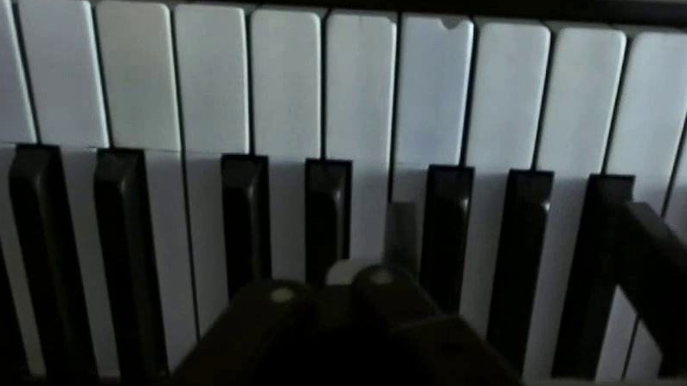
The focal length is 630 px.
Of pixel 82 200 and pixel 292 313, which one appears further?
pixel 82 200

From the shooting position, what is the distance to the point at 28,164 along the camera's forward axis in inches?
8.52

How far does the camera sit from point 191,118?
0.21m

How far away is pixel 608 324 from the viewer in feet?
0.76

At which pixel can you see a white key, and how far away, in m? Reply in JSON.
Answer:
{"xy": [579, 99], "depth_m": 0.197}

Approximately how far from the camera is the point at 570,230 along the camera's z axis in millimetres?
217

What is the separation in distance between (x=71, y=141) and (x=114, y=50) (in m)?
0.04

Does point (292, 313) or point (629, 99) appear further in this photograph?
point (629, 99)

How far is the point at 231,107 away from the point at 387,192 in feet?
0.19

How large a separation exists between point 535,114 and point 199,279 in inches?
5.22

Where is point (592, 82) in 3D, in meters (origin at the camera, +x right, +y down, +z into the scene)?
(0.079, -0.035, 0.195)

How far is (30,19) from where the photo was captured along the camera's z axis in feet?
0.66

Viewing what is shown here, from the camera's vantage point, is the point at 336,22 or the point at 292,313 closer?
the point at 292,313

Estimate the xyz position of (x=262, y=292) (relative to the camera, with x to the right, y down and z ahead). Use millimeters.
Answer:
(-14, 18, 118)

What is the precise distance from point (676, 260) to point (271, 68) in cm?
12.9

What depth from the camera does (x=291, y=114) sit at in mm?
207

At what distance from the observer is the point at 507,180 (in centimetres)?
21.1

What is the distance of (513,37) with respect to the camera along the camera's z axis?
0.626ft
